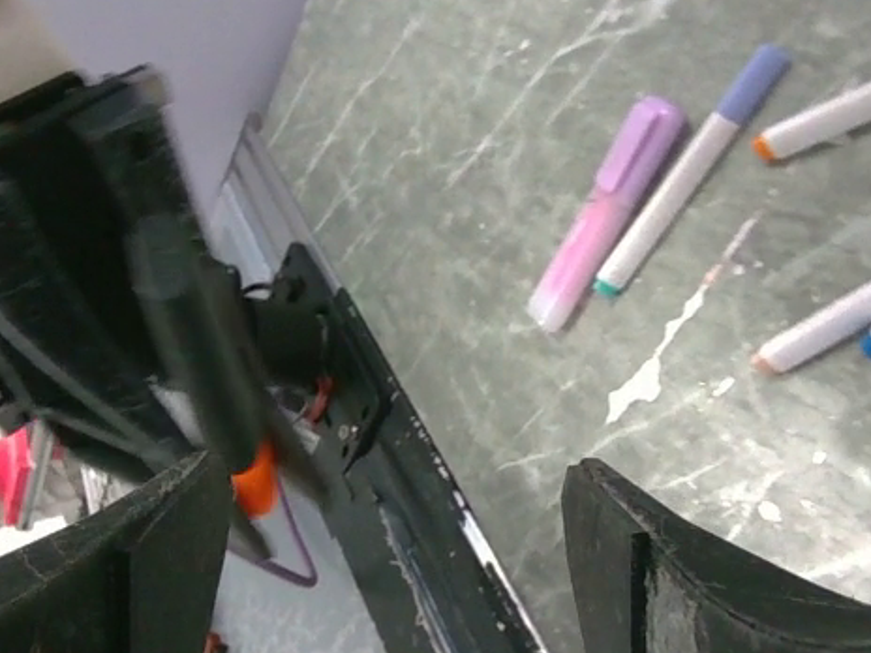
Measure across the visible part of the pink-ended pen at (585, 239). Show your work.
True span ~ 11.7 cm
Edge pixels: (537, 322), (668, 101)
Span in pixels = sqrt((668 - 537)**2 + (322 - 101)**2) = 257 px
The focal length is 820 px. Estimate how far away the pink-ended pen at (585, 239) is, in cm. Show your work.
Distance = focal length * true span / span in pixels = 820 * 11.7 / 257 = 37.3 cm
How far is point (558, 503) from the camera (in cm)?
40.0
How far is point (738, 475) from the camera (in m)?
0.32
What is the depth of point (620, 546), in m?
0.10
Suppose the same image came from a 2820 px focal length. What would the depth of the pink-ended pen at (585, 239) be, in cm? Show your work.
Distance = focal length * true span / span in pixels = 2820 * 11.7 / 257 = 128.4 cm
